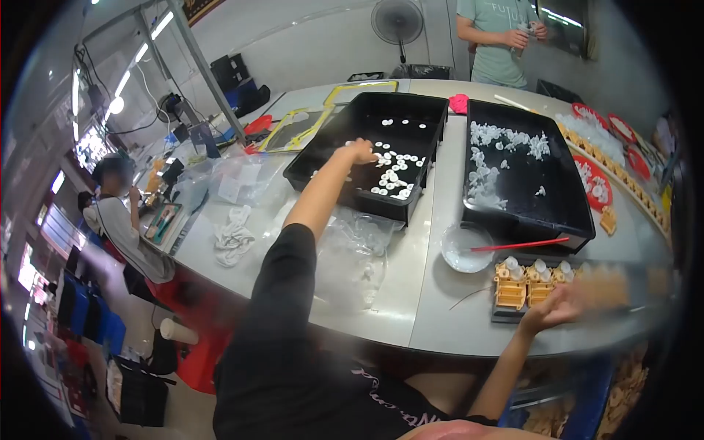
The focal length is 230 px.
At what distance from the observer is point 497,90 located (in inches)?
31.05

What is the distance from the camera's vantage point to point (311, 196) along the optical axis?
0.38 meters

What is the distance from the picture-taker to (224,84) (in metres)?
2.03

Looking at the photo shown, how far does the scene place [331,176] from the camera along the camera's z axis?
1.331ft

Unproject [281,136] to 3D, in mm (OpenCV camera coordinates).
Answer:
(-268, -344, 899)

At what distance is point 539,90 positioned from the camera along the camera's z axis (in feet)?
3.23

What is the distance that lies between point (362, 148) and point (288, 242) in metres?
0.32

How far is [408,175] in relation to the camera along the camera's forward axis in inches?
23.14

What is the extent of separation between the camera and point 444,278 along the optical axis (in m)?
0.41

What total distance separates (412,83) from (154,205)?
1470 millimetres

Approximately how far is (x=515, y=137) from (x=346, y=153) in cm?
59.9

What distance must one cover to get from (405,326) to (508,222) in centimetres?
27.6

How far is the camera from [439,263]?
1.425 ft

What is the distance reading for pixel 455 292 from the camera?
385 millimetres

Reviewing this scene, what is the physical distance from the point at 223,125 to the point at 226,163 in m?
0.42

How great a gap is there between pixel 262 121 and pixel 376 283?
976 millimetres

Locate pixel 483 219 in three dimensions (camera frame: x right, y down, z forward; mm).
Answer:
(267, 5, 375)

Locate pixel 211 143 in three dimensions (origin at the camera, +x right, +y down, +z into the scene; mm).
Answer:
(-646, -360, 921)
